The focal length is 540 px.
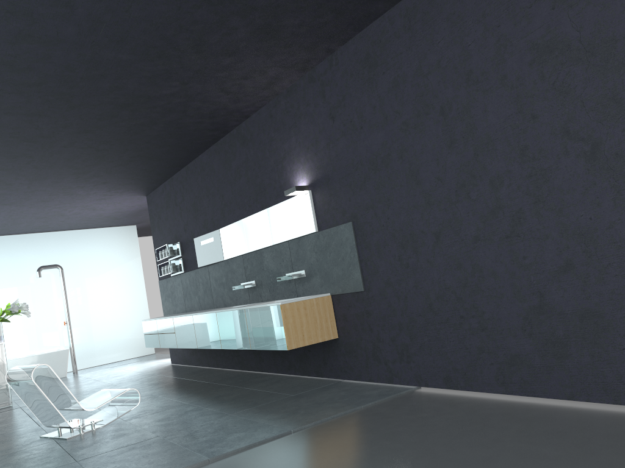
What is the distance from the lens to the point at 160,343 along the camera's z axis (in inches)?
394

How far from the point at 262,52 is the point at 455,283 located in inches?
125

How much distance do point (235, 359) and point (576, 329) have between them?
20.2 feet

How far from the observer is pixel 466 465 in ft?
10.9

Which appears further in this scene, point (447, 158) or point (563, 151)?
point (447, 158)

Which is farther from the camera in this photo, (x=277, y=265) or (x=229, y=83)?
(x=277, y=265)

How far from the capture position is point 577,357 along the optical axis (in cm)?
412

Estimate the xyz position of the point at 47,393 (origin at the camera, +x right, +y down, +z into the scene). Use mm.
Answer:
(-3106, 1735, 6353)

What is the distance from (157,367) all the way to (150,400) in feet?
14.4

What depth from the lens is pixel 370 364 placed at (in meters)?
6.18

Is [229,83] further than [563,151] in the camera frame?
Yes

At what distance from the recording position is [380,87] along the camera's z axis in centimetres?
559

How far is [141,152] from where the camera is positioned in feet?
28.7

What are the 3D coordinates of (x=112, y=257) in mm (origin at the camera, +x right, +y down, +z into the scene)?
(-5651, 331, 15298)

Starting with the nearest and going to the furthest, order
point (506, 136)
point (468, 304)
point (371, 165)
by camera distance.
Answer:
1. point (506, 136)
2. point (468, 304)
3. point (371, 165)

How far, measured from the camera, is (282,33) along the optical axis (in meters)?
5.48

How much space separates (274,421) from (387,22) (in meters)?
4.08

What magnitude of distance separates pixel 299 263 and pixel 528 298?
11.0 feet

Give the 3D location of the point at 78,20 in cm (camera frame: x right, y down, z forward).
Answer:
(-200, -193, 462)

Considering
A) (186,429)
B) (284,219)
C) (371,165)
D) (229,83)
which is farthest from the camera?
(284,219)

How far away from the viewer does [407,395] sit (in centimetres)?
541

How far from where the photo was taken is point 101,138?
7.72 metres

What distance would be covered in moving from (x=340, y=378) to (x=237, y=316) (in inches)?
63.2
